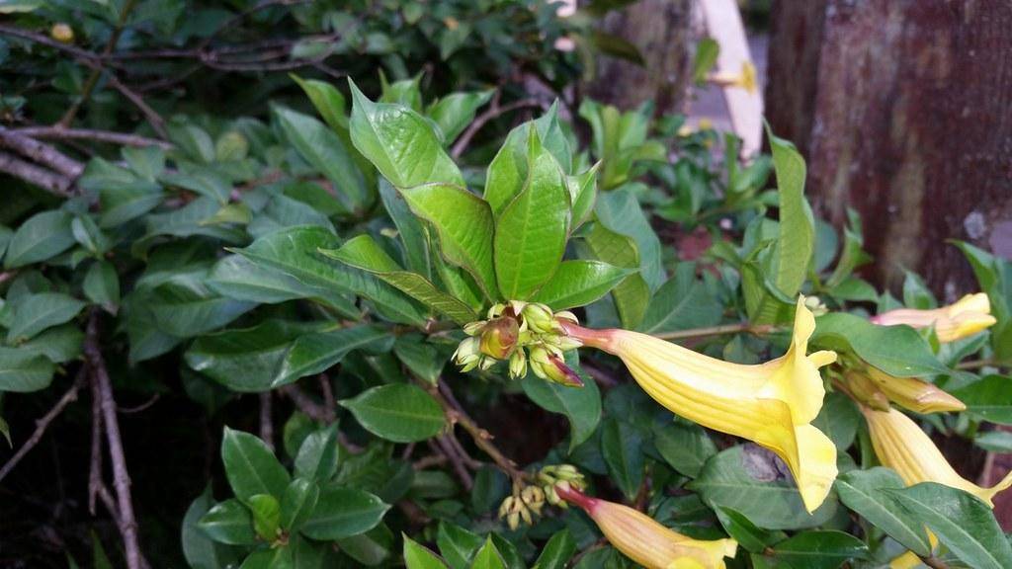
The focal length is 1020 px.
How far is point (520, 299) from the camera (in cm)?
29.6
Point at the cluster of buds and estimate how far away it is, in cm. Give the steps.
Location: (520, 342)
Endpoints: (464, 338), (578, 347)
Size in the image = √((578 - 464)² + (347 - 338)²) = 114 px
Actual size ≈ 3.2 cm
Depth = focal length · actual size / size in the image = 1020 · 3.2 / 114 = 28.6 cm
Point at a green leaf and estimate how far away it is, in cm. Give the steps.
Location: (326, 271)
Endpoints: (259, 238), (423, 315)
Size in the image = √((423 - 259)² + (315 - 238)²) = 181 px
Actual size ≈ 5.6 cm
Depth = focal length · actual size / size in the image = 1020 · 5.6 / 181 = 31.6 cm
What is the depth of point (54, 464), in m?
0.622
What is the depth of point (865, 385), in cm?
34.3
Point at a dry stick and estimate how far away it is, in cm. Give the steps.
Location: (91, 136)
Endpoints: (12, 130), (172, 147)
Size in the image = √((172 - 12)² + (147 - 130)²) = 161 px
Actual size ≈ 7.8 cm
Depth = focal length · actual size / size in the image = 1020 · 7.8 / 161 = 49.4 cm
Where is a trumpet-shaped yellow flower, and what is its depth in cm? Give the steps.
Location: (740, 396)
Endpoints: (559, 321), (835, 447)
Size in the image = √((835 - 559)² + (447 - 321)²) = 303 px
Actual size ≈ 8.4 cm
Depth = focal length · actual size / size in the image = 1020 · 8.4 / 303 = 28.3 cm
